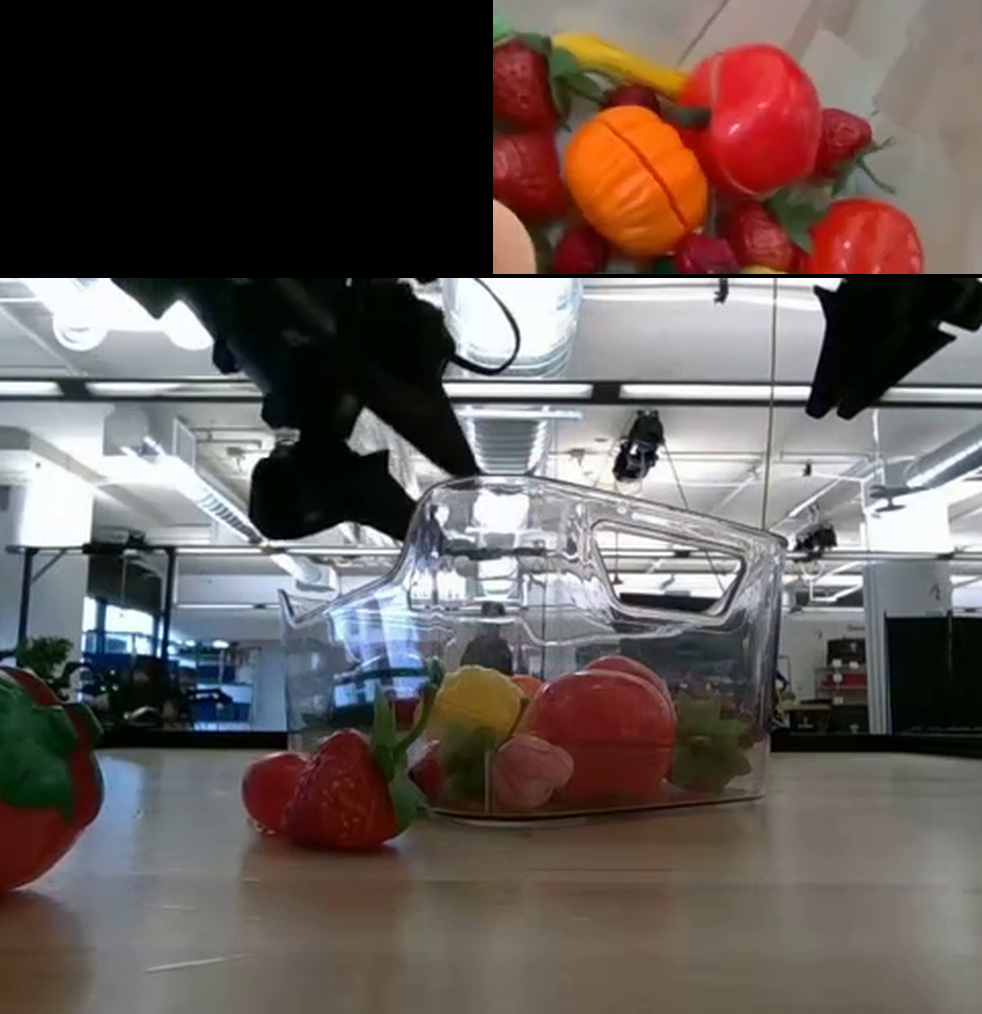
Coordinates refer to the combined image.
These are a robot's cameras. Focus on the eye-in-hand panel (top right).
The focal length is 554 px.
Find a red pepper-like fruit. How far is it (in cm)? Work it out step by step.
Location: (758, 115)
Opposite edges: (730, 49), (780, 187)
Size in pixels = √((780 − 730)² + (187 − 49)²) = 147 px
Physical size ≈ 5.3 cm
Distance from the camera = focal length × physical size / size in pixels = 554 × 5.3 / 147 = 20.0 cm
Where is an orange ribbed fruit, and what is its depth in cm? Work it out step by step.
Location: (633, 179)
Opposite edges: (588, 119), (681, 239)
Size in pixels = √((681 − 588)² + (239 − 119)²) = 152 px
Physical size ≈ 4.8 cm
Distance from the camera = focal length × physical size / size in pixels = 554 × 4.8 / 152 = 17.5 cm
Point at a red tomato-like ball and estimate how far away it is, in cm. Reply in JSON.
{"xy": [861, 263], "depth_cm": 21.4}
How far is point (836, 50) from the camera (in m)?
0.288
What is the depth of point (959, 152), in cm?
31.2
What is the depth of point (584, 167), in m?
0.173
